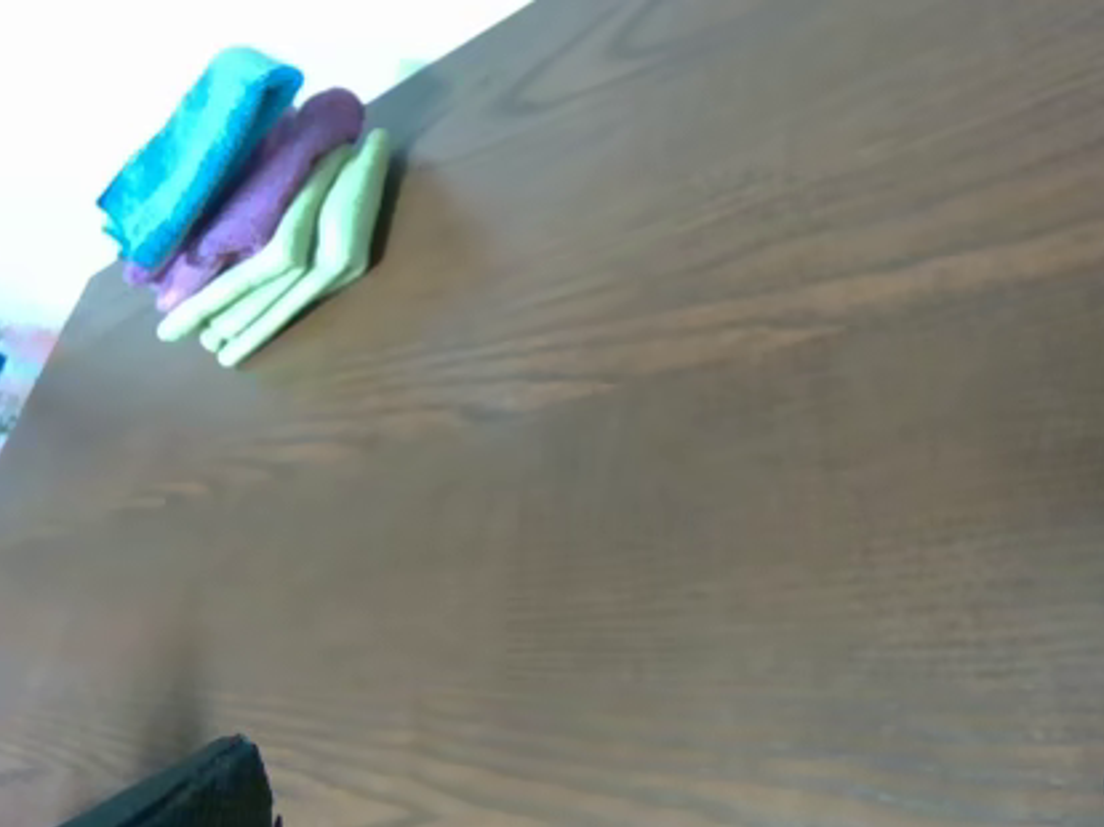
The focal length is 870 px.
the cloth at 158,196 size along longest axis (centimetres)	15
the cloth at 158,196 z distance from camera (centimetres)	54
